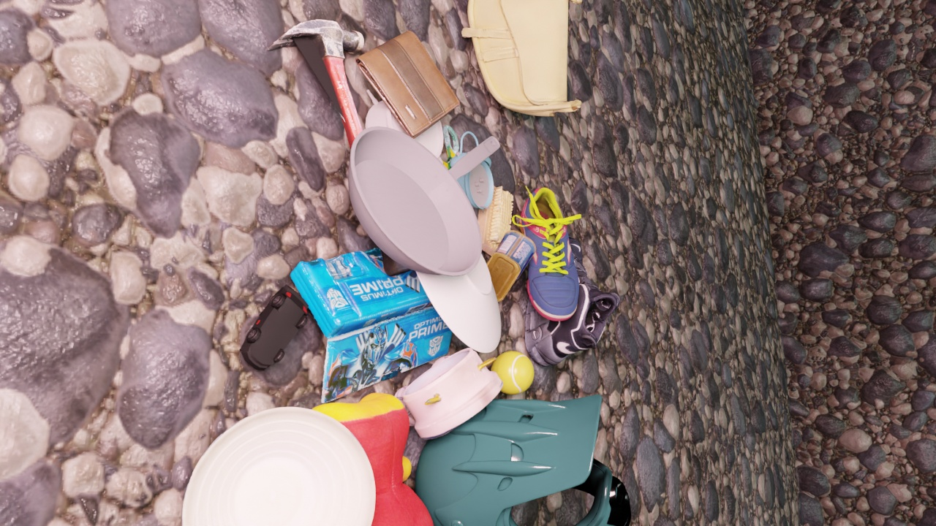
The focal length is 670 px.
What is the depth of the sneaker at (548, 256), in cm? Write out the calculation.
Opposite edges: (547, 187), (544, 318)
Actual span parallel to the image plane ≈ 20.7 cm
Span in pixels = sqrt((547 - 544)^2 + (318 - 187)^2) = 131 px
Depth = focal length * actual span / span in pixels = 670 * 20.7 / 131 = 105.9 cm
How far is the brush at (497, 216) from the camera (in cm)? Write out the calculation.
Opposite edges: (513, 197), (481, 244)
Actual span parallel to the image plane ≈ 9.0 cm
Span in pixels = sqrt((513 - 481)^2 + (244 - 197)^2) = 57 px
Depth = focal length * actual span / span in pixels = 670 * 9.0 / 57 = 105.8 cm
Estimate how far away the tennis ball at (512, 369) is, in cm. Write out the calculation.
Opposite edges: (490, 368), (534, 368)
Actual span parallel to the image plane ≈ 6.6 cm
Span in pixels = 534 - 490 = 44 px
Depth = focal length * actual span / span in pixels = 670 * 6.6 / 44 = 100.5 cm
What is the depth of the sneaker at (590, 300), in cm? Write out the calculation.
Opposite edges: (571, 238), (542, 365)
Actual span parallel to the image plane ≈ 21.9 cm
Span in pixels = sqrt((571 - 542)^2 + (365 - 238)^2) = 130 px
Depth = focal length * actual span / span in pixels = 670 * 21.9 / 130 = 112.9 cm
